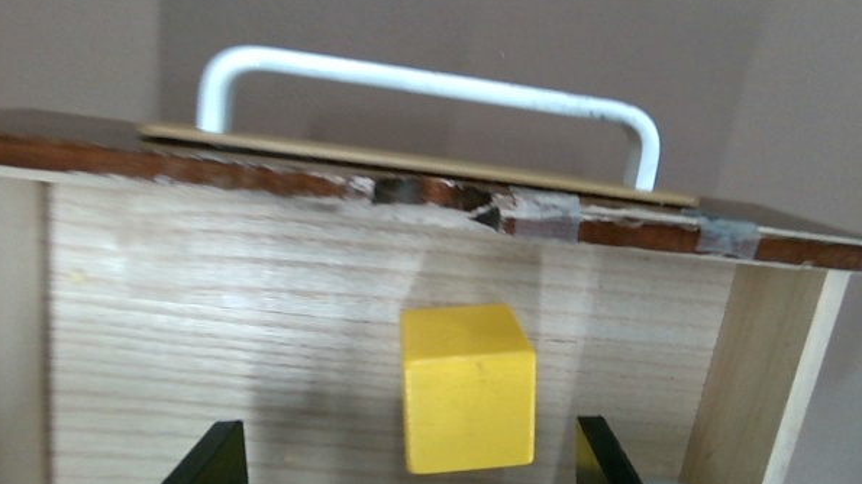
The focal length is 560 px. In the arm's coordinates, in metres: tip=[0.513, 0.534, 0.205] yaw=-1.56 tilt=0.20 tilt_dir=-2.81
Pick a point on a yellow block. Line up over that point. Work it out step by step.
Yellow block: at (467, 355)
Where the gripper would land: (411, 351)
Gap right in the image ≈ 0.020 m
Gap up in the image ≈ 0.000 m
Image right, in the arm's axes = (cos(yaw), sin(yaw)) = (cos(-1.56), sin(-1.56)) = (0.011, -1.000)
Image up, in the arm's axes = (-sin(yaw), cos(yaw)) = (1.000, 0.011)
Move = gap right * image right + gap up * image up = 0.020 * (0.011, -1.000) + 0.000 * (1.000, 0.011) = (0.000, -0.020) m
New position = tip + move = (0.513, 0.534) + (0.000, -0.020) = (0.513, 0.514) m
Distance to move = sqrt(0.000^2 + (-0.020)^2) = 0.02000 m
Lined up before the move (within 0.02 m)? 0.02000 >= 0.02, so no
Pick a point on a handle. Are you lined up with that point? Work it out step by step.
Handle: at (235, 61)
Where the gripper would land: (411, 351)
Gap right in the image ≈ -0.055 m
Gap up in the image ≈ 0.102 m
Image right, in the arm's axes = (cos(yaw), sin(yaw)) = (cos(-1.56), sin(-1.56)) = (0.011, -1.000)
Image up, in the arm's axes = (-sin(yaw), cos(yaw)) = (1.000, 0.011)
Move = gap right * image right + gap up * image up = -0.055 * (0.011, -1.000) + 0.102 * (1.000, 0.011) = (0.101, 0.056) m
New position = tip + move = (0.513, 0.534) + (0.101, 0.056) = (0.614, 0.590) m
Distance to move = sqrt(0.101^2 + 0.056^2) = 0.115 m
Lined up (within 0.02 m)? 0.115 >= 0.02, so no
